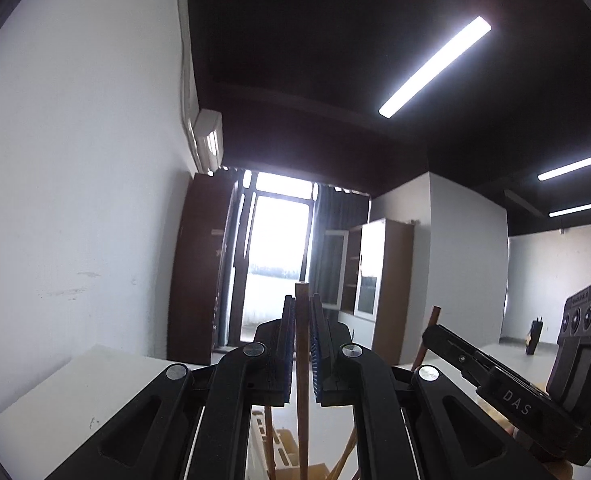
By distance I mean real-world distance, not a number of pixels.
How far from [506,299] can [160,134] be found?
4.49 metres

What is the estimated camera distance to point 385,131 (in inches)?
98.95

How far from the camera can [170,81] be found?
1.09 meters

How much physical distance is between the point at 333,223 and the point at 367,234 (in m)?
0.79

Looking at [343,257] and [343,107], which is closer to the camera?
[343,107]

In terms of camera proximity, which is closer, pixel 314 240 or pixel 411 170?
pixel 411 170

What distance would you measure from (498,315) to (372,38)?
11.284ft

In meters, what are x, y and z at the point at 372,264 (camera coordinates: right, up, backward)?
(0.809, -0.257, -2.532)

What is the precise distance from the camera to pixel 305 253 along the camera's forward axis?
11.229 feet

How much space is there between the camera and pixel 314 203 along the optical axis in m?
3.52

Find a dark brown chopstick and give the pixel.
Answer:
[302, 379]

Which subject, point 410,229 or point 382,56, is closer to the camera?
point 382,56

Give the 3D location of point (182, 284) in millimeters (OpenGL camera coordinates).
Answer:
(-1043, -401, -2090)

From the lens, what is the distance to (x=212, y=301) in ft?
7.01

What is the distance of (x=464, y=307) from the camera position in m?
2.21

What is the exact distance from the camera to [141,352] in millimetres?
1331

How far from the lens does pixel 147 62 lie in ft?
2.51

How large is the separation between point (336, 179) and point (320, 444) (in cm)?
318.0
